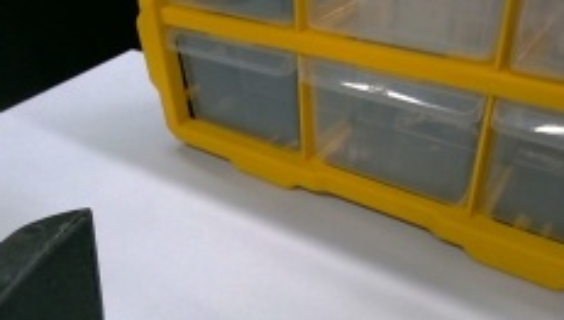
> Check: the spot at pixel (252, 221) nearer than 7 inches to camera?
No
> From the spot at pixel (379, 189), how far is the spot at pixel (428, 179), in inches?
1.3 inches
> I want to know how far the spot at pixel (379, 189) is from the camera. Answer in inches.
13.7 inches
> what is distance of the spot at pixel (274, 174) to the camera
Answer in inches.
15.5 inches
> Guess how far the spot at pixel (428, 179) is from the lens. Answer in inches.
13.0 inches
